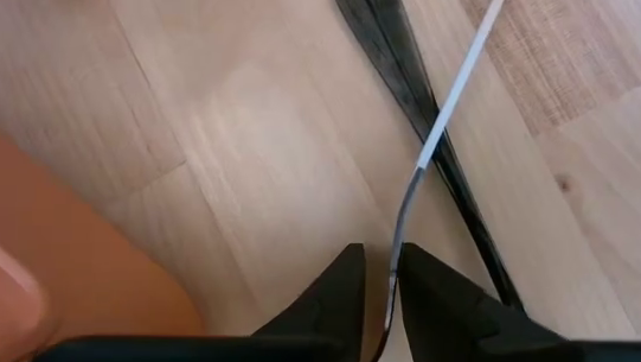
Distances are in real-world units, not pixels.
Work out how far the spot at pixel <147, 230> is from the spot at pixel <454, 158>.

Approx. 96 mm.

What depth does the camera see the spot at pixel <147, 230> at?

Approx. 124 mm.

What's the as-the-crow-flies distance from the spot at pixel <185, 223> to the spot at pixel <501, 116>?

Approx. 99 mm.

